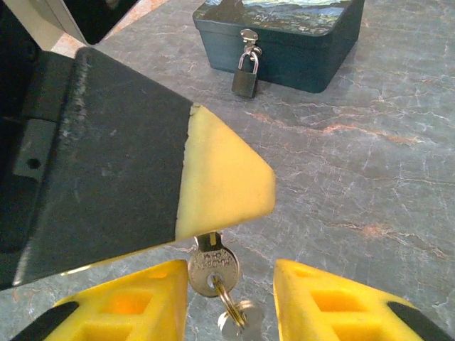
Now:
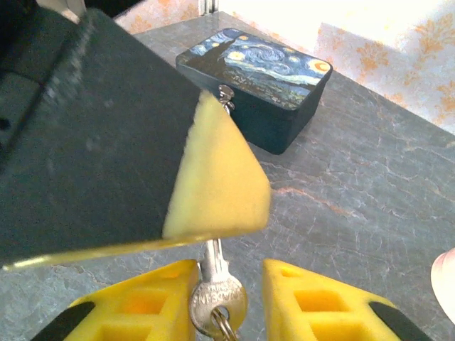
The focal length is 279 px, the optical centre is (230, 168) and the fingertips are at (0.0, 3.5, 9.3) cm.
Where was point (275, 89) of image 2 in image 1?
[302, 17]
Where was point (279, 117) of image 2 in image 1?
[311, 48]
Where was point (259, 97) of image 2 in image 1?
[285, 31]
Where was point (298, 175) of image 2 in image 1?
[344, 110]
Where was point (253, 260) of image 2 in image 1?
[304, 205]
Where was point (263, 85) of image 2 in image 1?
[288, 17]
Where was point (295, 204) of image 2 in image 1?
[344, 141]
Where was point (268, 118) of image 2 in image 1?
[299, 52]
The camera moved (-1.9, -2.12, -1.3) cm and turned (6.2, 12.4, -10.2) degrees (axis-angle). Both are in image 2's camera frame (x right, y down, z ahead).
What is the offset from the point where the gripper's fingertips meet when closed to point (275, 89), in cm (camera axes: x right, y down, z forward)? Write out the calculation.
Match in image 1: (302, 17)
Lens distortion: small
Without the rotation = (302, 17) rotated by (-6.2, -12.4, 10.2) degrees = (259, 67)
Shift in y = 67 - 89 = -22 px
Pixels from centre = 67 - 168 = -101 px
Depth = (focal length * move down - pixels from centre * move ahead) / shift = (279 * (-2.12) - (-101) * (-1.3)) / (-22) = (-591.48 - 131.3) / (-22) = -722.78 / (-22) = 32.9 cm
Right of the camera = (x - centre x) * depth / focal length = (275 - 230) * 32.9 / 279 = 5.3 cm
Down from the camera = (y - centre y) * depth / focal length = (89 - 168) * 32.9 / 279 = -9.3 cm
Offset = (right, down, depth) - fingertips = (5.3, -9.3, 32.9) - (0.0, 3.5, 9.3) = (5.3, -12.8, 23.6) cm
Between the fingers? no
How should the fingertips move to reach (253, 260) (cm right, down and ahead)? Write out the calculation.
Match in image 1: (304, 205)
Lens distortion: small
Without the rotation = (304, 205) rotated by (-6.2, -12.4, 10.2) degrees = (233, 242)
Shift in x = 233 - 253 = -20 px
Pixels from centre = 233 - 230 = 3 px
Depth = (focal length * move right - pixels from centre * move ahead) / shift = (279 * (-1.9) - 3 * (-1.3)) / (-20) = (-530.1 - (-3.9)) / (-20) = -526.2 / (-20) = 26.3 cm
Right of the camera = (x - centre x) * depth / focal length = (253 - 230) * 26.3 / 279 = 2.2 cm
Down from the camera = (y - centre y) * depth / focal length = (260 - 168) * 26.3 / 279 = 8.7 cm
Offset = (right, down, depth) - fingertips = (2.2, 8.7, 26.3) - (0.0, 3.5, 9.3) = (2.2, 5.2, 17.0) cm
Between the fingers? no
